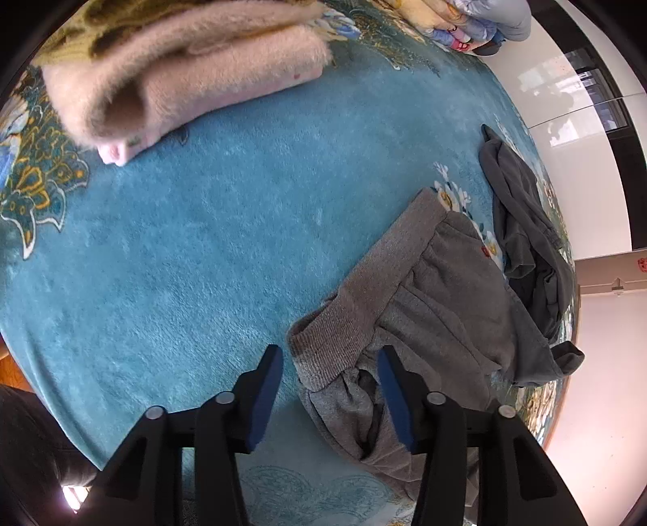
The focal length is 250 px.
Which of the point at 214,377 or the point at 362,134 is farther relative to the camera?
the point at 362,134

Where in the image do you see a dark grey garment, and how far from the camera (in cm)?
(526, 226), 32.7 cm

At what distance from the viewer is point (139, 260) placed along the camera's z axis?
0.123 m

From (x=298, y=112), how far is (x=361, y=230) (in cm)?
12.9

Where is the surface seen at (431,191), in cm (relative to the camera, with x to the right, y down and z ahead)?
(12.3, -10.2, 25.9)

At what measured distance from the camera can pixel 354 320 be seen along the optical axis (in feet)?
0.593

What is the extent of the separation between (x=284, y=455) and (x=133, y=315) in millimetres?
143

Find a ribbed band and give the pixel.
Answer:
[335, 331]

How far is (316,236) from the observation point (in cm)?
18.7

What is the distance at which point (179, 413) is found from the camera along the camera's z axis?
6.8 cm

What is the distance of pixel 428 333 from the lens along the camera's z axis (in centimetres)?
21.0

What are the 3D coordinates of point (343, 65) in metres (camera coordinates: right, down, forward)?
(0.023, -0.287, 0.241)

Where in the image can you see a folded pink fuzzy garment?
[193,73]

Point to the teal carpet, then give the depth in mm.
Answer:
[201,242], 145 mm

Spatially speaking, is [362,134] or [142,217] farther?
[362,134]

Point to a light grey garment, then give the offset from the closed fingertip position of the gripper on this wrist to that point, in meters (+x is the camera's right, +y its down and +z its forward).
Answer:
(436, 291), offset (0.112, -0.023, 0.103)

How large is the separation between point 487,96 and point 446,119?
0.554m

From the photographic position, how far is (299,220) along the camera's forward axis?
0.182 m

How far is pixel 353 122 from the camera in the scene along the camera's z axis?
0.747 feet

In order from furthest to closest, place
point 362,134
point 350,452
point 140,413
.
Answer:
point 362,134
point 350,452
point 140,413

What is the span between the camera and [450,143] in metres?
0.331

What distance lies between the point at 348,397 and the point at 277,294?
0.295 feet
